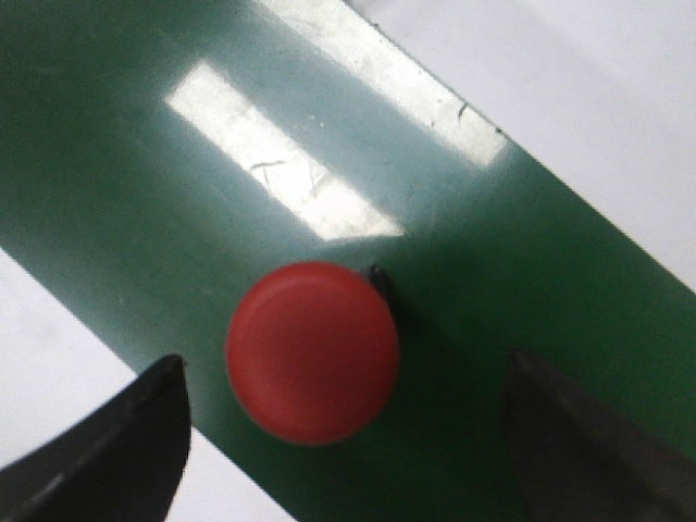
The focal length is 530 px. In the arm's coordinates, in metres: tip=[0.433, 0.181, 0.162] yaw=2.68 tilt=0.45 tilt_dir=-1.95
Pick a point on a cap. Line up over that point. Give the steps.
Cap: at (312, 352)
Spot straight below the gripper: (358, 395)
Gap right in the image ≈ -0.008 m
Gap up in the image ≈ 0.010 m
Image right, in the arm's axes = (cos(yaw), sin(yaw)) = (cos(2.68), sin(2.68)) = (-0.895, 0.445)
Image up, in the arm's axes = (-sin(yaw), cos(yaw)) = (-0.445, -0.895)
Move = gap right * image right + gap up * image up = -0.008 * (-0.895, 0.445) + 0.010 * (-0.445, -0.895) = (0.003, -0.013) m
Target = tip + move = (0.433, 0.181) + (0.003, -0.013) = (0.436, 0.168) m
Length of the move = sqrt(0.003^2 + (-0.013)^2) = 0.013 m
Lined up already (within 0.02 m)? 0.013 < 0.02, so yes
